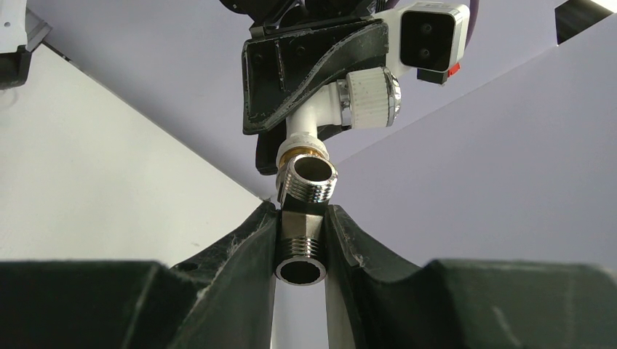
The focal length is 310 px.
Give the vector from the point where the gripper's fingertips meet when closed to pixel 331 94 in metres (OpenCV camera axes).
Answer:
(0.019, -0.069, 0.052)

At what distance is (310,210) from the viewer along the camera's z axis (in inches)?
4.98

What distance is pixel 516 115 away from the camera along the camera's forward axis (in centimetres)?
74.1

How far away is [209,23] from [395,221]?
24.79 inches

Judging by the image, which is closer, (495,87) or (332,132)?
(332,132)

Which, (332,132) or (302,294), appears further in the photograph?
(302,294)

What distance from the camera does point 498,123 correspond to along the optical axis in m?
0.760

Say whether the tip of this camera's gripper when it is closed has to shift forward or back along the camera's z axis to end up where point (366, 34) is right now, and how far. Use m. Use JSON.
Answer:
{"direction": "forward", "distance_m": 0.058}

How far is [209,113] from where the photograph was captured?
32.56 inches

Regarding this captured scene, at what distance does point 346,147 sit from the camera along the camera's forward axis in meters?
0.971

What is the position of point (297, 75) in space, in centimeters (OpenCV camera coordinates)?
(-0.5, -6.4, 20.4)

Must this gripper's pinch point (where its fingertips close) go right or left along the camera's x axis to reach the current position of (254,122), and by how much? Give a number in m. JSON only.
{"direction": "left", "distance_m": 0.026}

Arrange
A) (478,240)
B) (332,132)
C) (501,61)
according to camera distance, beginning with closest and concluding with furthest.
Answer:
(332,132), (478,240), (501,61)

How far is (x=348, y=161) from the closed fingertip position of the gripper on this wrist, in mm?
864

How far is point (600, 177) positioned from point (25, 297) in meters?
0.798

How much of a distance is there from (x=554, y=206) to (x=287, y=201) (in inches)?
27.00

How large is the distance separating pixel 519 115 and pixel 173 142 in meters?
0.854

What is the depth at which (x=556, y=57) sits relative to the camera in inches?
29.59

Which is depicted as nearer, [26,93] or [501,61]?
[26,93]

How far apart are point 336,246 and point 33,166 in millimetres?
591

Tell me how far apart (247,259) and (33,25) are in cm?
77.9

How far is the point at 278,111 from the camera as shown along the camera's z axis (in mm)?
177

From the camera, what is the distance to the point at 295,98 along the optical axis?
0.185 m

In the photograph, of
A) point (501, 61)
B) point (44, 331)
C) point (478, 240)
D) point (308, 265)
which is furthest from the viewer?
point (501, 61)

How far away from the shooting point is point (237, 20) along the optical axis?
0.658 meters

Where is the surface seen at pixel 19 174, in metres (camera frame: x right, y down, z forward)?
(-0.432, 0.003, 0.468)

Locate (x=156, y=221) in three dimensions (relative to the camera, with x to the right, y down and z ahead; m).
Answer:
(-0.310, 0.100, 0.645)
